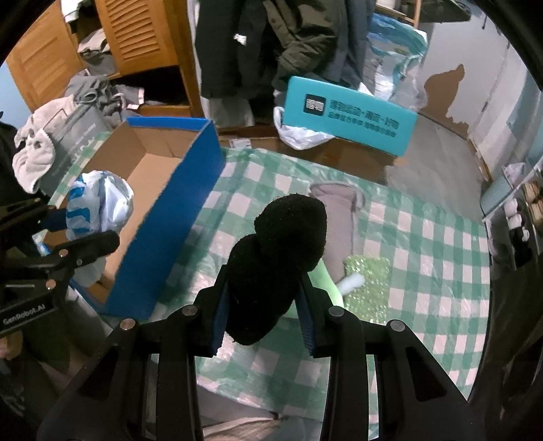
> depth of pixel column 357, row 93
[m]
0.400 m.
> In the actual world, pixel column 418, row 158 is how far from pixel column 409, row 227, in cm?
91.0 cm.
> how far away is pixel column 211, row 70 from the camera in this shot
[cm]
48.8 cm.
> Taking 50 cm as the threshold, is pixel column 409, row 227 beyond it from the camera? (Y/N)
N.
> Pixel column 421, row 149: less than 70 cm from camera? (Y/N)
N.
